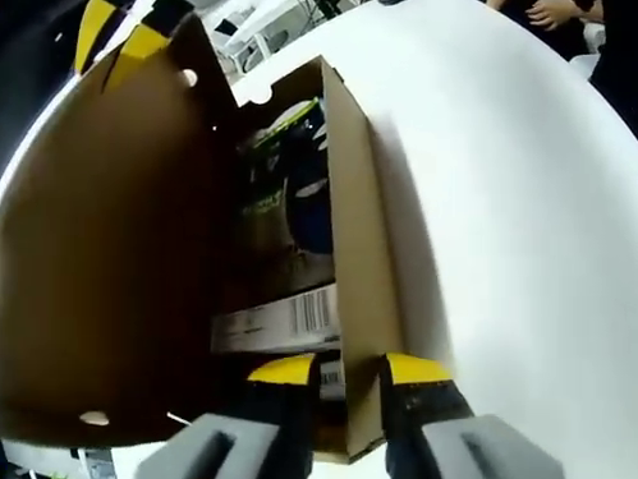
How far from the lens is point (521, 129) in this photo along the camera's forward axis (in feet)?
0.572

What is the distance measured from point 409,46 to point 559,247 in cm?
33.7

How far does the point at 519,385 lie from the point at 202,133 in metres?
0.334

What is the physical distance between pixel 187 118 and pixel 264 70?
0.463 metres

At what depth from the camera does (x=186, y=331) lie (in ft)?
0.594

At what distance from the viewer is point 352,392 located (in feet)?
0.318

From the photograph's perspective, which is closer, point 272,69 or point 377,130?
point 377,130

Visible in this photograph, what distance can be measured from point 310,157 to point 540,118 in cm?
21.5

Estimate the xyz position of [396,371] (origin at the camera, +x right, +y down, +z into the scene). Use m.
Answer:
(0.028, 0.050, 0.090)

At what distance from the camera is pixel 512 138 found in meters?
0.178

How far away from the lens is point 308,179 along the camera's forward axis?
7.56 inches

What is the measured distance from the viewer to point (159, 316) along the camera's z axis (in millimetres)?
165

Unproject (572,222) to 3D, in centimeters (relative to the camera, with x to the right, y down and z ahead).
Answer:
(18.0, -1.1, 12.9)

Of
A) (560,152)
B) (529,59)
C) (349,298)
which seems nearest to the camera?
(349,298)

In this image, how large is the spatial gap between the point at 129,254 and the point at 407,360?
0.179 metres

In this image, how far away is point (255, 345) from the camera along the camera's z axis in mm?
166

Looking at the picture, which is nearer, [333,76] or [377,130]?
[333,76]

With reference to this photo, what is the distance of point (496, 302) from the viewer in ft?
0.486

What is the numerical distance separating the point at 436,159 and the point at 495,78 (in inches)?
5.23

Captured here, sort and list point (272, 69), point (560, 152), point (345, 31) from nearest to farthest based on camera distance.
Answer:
point (560, 152)
point (345, 31)
point (272, 69)

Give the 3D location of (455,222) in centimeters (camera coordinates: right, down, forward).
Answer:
(10.4, -1.3, 18.6)

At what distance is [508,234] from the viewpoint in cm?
15.8

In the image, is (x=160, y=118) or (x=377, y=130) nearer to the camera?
(x=160, y=118)
